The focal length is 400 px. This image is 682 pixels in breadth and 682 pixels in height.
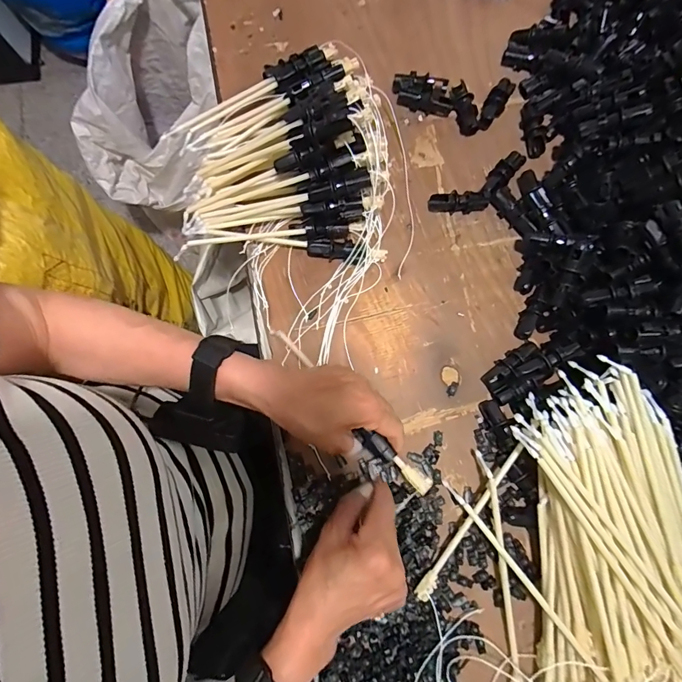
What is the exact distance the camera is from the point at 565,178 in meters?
0.456

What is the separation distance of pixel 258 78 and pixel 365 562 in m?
0.531

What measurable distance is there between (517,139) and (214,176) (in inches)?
14.69

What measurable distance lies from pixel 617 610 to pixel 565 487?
0.344 ft

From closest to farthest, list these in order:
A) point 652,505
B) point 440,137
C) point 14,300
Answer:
point 14,300
point 652,505
point 440,137

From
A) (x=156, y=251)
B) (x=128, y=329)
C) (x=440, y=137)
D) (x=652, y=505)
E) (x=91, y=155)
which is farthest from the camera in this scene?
(x=156, y=251)

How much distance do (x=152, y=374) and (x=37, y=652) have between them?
0.613 ft

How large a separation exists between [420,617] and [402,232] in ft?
1.319

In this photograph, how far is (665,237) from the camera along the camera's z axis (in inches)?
15.31

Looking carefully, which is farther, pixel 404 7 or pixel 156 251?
pixel 156 251

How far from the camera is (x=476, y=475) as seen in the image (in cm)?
41.6

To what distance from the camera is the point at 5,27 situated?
3.462 ft

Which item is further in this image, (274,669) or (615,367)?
(615,367)

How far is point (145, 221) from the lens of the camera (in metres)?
1.127

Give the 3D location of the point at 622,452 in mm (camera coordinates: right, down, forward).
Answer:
(256, 101, 361)

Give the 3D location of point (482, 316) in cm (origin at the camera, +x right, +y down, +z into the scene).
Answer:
(16.1, -2.8, 45.2)

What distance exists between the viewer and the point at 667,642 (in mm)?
326

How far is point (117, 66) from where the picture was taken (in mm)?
689

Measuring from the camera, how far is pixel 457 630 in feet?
1.230

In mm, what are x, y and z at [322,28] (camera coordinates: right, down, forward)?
(-24, -404, 514)

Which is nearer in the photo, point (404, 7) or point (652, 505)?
point (652, 505)

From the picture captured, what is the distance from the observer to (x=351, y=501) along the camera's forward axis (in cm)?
33.1

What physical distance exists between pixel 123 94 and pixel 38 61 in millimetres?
771
